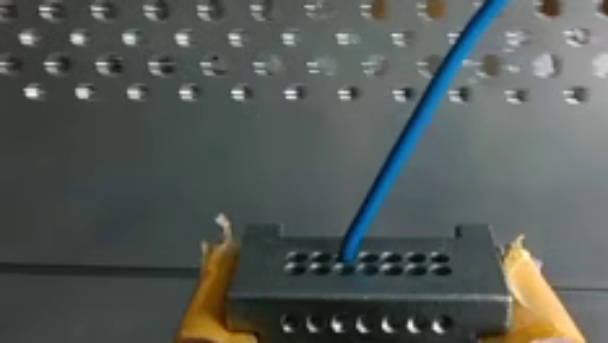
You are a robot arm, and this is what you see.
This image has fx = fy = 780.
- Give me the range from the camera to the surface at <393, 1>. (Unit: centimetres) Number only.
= 27.4
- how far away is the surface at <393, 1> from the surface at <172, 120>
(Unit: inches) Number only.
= 3.7
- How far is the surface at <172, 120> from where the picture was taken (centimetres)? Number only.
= 29.7
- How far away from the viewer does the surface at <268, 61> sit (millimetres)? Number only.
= 286
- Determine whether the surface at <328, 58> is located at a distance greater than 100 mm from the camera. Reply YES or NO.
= YES
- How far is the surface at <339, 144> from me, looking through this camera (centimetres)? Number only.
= 28.7
